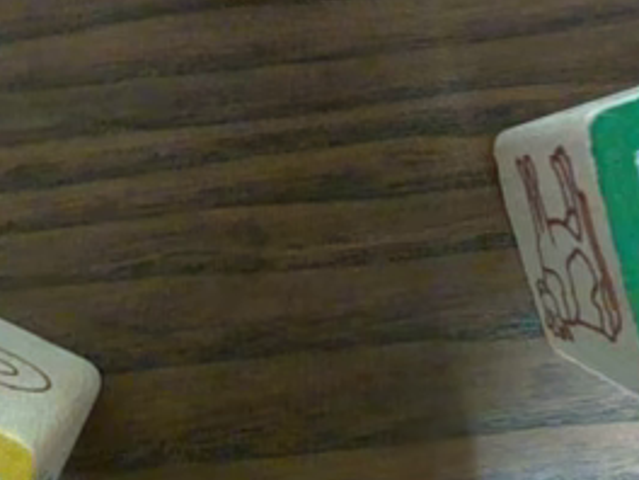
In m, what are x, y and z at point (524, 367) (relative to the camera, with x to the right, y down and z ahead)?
(0.027, 0.017, 0.101)

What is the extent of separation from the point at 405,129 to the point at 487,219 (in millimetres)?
15

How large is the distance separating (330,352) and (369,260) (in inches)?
0.50

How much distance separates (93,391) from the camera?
0.094m

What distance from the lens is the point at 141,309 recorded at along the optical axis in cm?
9.7

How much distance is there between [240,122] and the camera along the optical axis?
96 mm

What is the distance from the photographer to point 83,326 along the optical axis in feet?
0.317

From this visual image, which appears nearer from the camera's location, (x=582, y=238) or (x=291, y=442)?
(x=582, y=238)

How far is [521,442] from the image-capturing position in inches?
4.01

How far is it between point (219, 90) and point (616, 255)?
0.164 feet

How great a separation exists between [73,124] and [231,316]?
30mm

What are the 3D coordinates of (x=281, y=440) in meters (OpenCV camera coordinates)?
(-0.005, 0.026, 0.099)

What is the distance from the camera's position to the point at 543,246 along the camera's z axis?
0.090m

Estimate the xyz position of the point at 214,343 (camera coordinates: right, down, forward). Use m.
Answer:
(-0.013, 0.013, 0.098)

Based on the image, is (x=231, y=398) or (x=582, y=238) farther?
(x=231, y=398)

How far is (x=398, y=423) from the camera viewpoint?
0.100 metres

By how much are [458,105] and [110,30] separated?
0.043m

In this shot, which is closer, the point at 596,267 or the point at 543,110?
the point at 596,267

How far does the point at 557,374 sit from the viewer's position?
4.01 inches

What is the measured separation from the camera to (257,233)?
0.097m

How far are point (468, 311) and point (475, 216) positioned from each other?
0.012 m
